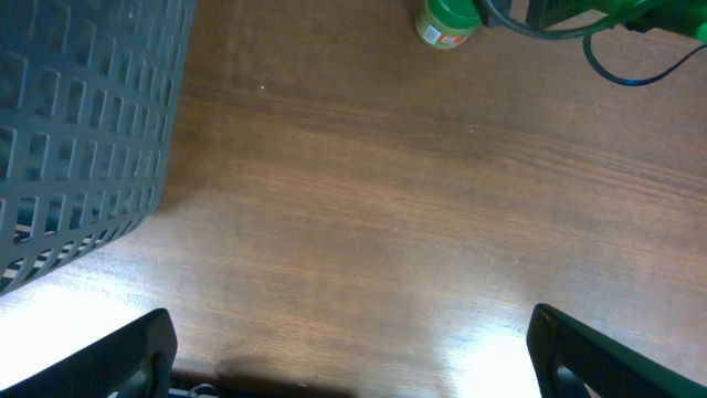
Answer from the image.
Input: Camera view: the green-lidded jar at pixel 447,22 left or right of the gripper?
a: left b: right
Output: b
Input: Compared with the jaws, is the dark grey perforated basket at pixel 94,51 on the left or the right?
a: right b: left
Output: b
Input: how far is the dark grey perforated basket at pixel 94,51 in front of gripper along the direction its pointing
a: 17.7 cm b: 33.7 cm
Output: a
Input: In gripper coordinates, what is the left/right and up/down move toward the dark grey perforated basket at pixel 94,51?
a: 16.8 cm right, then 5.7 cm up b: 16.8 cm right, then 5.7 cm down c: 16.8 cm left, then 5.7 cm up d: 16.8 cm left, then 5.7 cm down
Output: c
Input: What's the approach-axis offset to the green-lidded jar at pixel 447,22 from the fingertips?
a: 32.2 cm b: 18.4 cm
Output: a
